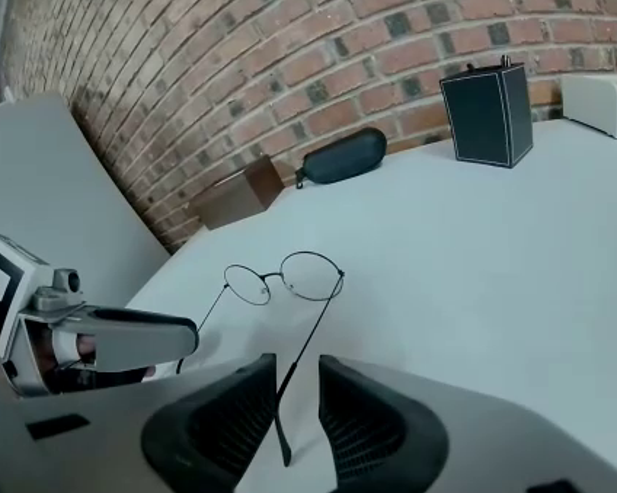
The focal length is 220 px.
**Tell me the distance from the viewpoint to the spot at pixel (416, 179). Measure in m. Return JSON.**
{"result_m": 0.296}

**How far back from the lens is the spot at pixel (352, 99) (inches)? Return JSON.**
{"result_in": 15.4}

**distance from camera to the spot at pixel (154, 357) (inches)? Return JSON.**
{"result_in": 5.2}

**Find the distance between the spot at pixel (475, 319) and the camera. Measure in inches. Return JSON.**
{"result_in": 5.0}

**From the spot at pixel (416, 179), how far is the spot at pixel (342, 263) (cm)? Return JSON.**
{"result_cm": 18.0}

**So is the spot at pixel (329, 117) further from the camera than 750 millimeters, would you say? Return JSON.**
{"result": false}

